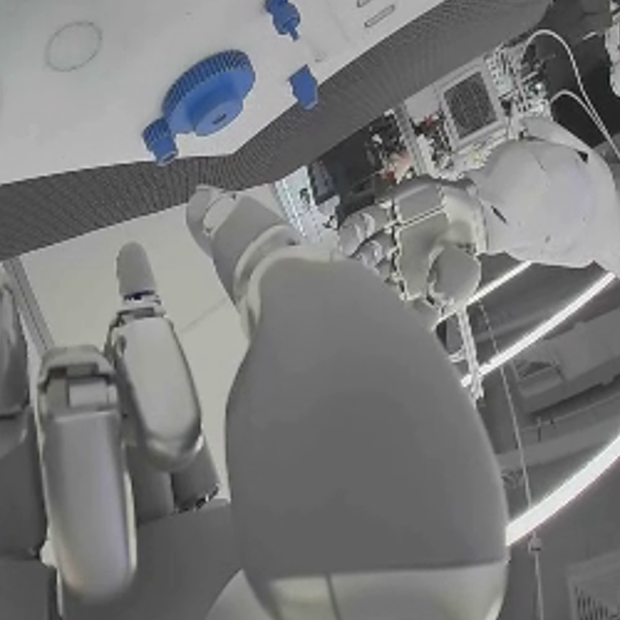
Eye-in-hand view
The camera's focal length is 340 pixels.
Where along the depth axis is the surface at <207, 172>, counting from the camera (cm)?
34.1
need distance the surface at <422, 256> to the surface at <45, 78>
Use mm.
290
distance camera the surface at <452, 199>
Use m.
0.286
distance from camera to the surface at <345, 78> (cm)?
33.2
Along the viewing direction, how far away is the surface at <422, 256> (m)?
0.297
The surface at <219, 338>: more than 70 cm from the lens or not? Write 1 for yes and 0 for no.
1
